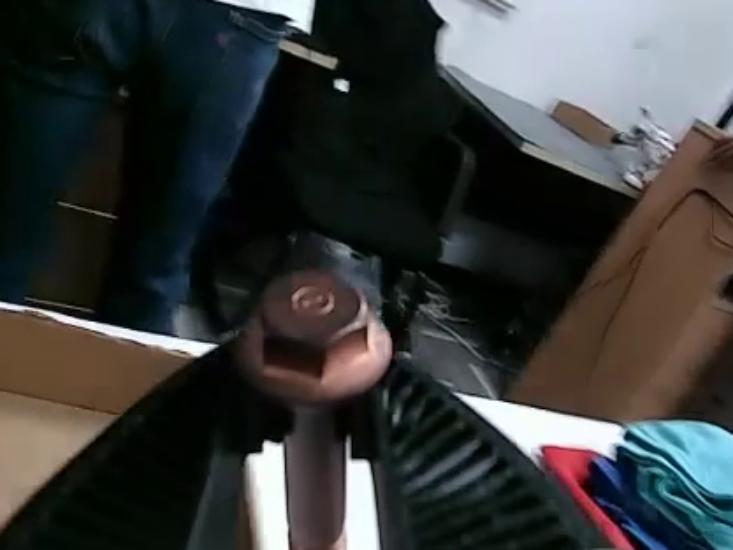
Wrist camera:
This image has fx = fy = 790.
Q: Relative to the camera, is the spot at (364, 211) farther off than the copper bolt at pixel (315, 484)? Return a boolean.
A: true
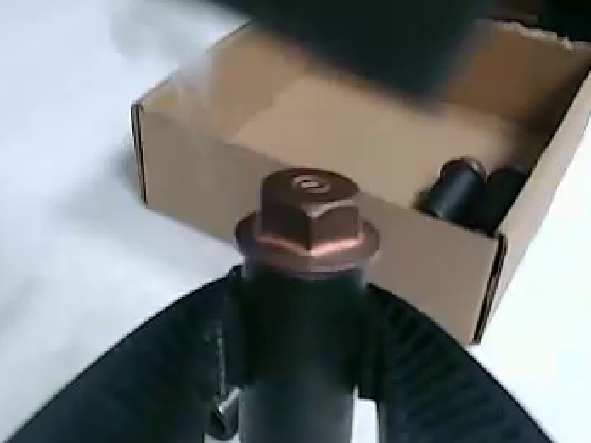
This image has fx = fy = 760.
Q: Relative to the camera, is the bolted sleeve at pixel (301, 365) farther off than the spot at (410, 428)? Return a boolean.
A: true
